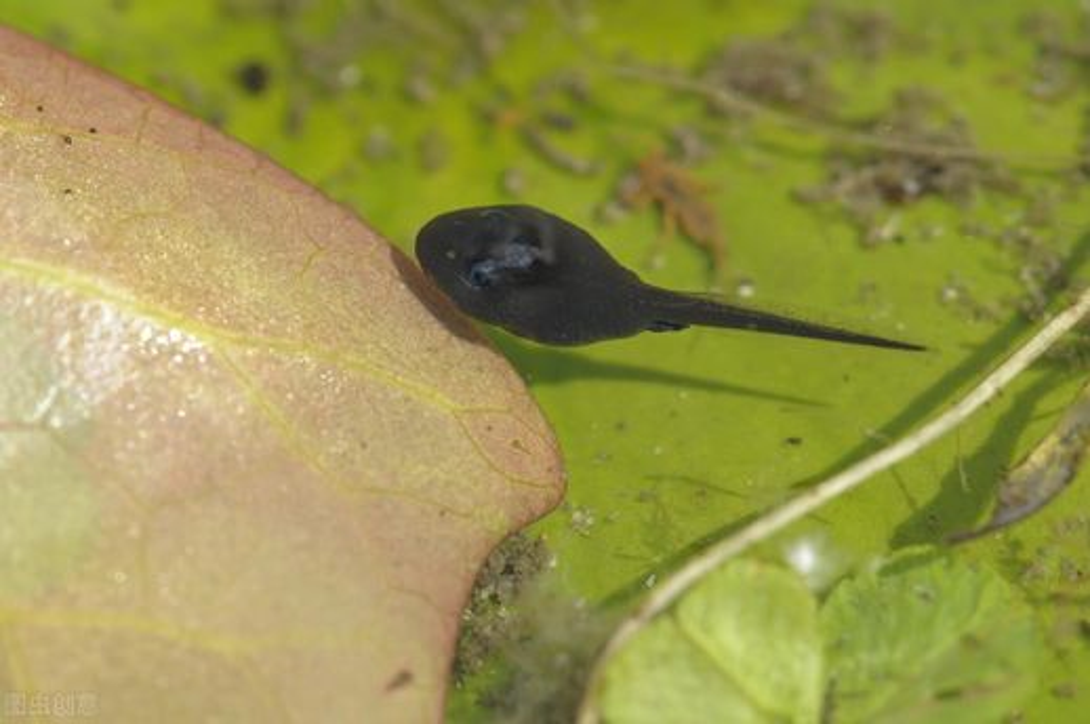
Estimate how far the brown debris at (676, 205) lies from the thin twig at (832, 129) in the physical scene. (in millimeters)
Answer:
approximately 12 mm
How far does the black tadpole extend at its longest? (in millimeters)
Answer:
approximately 24 mm
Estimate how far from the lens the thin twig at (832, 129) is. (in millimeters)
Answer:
approximately 108 mm
